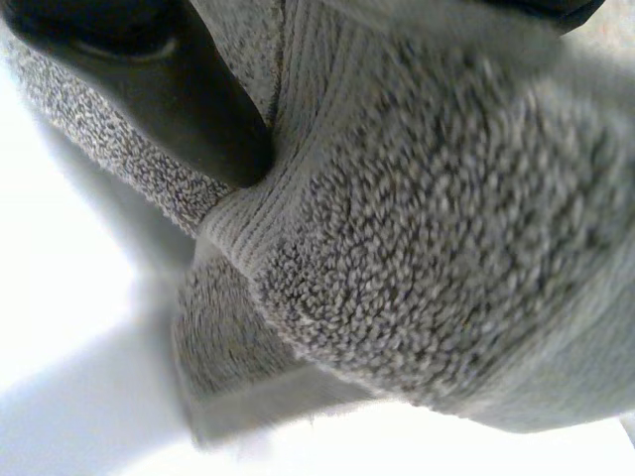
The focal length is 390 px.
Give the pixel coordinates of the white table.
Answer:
[60, 297]

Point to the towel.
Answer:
(428, 248)

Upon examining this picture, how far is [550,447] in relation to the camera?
373 mm
